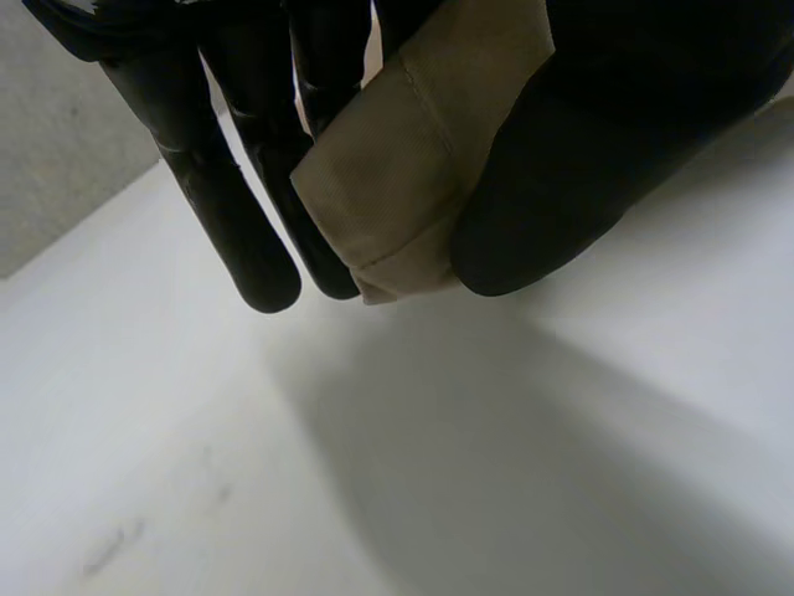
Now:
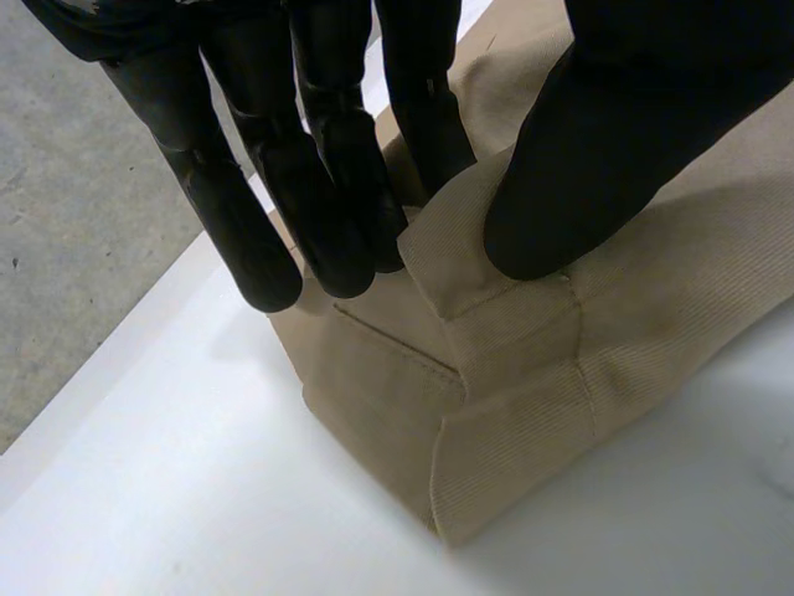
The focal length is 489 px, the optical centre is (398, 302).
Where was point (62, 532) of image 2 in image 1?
[97, 278]
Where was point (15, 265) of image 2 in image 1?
[74, 114]
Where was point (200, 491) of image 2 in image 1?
[175, 260]
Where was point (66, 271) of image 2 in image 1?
[109, 127]
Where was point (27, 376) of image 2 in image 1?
[71, 197]
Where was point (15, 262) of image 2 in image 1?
[74, 112]
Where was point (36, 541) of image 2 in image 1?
[81, 283]
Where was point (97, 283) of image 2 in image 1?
[129, 141]
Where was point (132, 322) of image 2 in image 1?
[150, 176]
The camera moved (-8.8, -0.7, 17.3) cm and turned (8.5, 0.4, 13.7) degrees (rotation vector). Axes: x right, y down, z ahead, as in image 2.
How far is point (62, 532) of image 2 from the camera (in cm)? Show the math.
Same point in image 1: (97, 278)
Lens distortion: small
With the camera's turn undone = (97, 278) rotated by (-8.5, -0.4, -13.7) degrees = (99, 424)
Disparity in y = 424 − 532 = -108 px
Pixels from centre = 424 − 302 = 122 px
Depth = (focal length × move down − pixels from centre × move ahead) ÷ disparity = (489 × (-0.7) − 122 × 17.3) ÷ (-108) = (-342.3 − 2110.6) ÷ (-108) = -2452.9 ÷ (-108) = 22.7 cm
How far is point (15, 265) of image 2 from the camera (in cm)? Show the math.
Same point in image 1: (74, 114)
Lens distortion: small
With the camera's turn undone = (74, 114) rotated by (-8.5, -0.4, -13.7) degrees = (54, 271)
Disparity in x = 54 − 15 = 39 px
Pixels from centre = 54 − 398 = -344 px
Depth = (focal length × move right − pixels from centre × move ahead) ÷ disparity = (489 × (-8.8) − (-344) × 17.3) ÷ 39 = (-4303.2 − (-5951.2)) ÷ 39 = 1648 ÷ 39 = 42.3 cm
